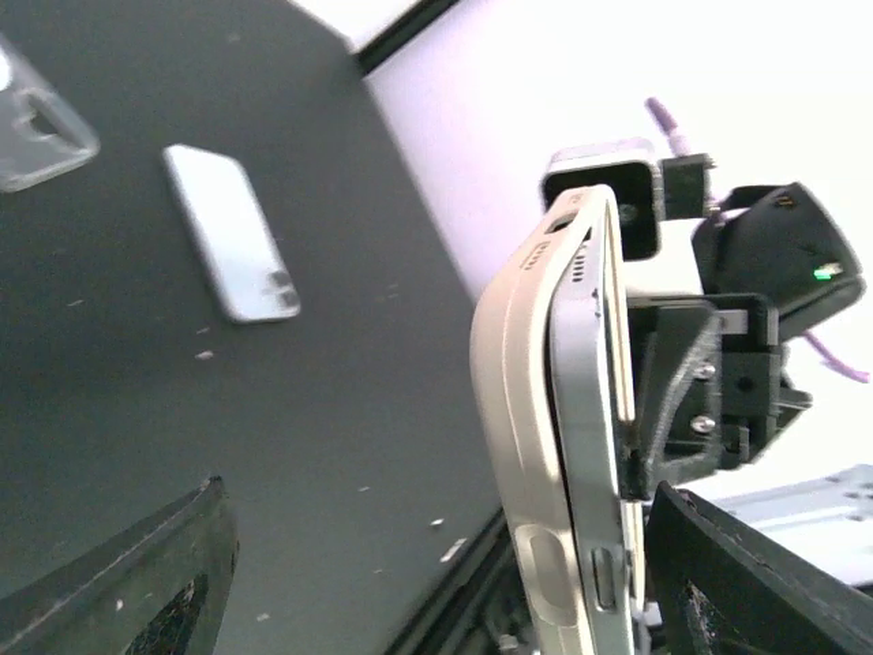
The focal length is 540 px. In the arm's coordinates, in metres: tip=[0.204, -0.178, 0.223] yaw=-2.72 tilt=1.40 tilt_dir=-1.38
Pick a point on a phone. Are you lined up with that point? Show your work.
Phone: pixel (250, 276)
Going straight down, the gripper lands at: (441, 516)
Offset right in the picture ≈ 0.034 m, ignoring height (the point only appears left of the landing spot because of the viewpoint)
Offset up in the picture ≈ 0.276 m
Picture right, in the arm's axes = (cos(yaw), sin(yaw)) = (cos(-2.72), sin(-2.72)) = (-0.912, -0.409)
Picture up, in the arm's axes = (-sin(yaw), cos(yaw)) = (0.409, -0.912)
Move = offset right × picture right + offset up × picture up = 0.034 × (-0.912, -0.409) + 0.276 × (0.409, -0.912) = (0.082, -0.266) m
New position = tip + move = (0.204, -0.178) + (0.082, -0.266) = (0.286, -0.444) m
Length of the move = √(0.082² + (-0.266)²) = 0.278 m
Lined up (within 0.02 m)? 0.278 ≥ 0.02, so no
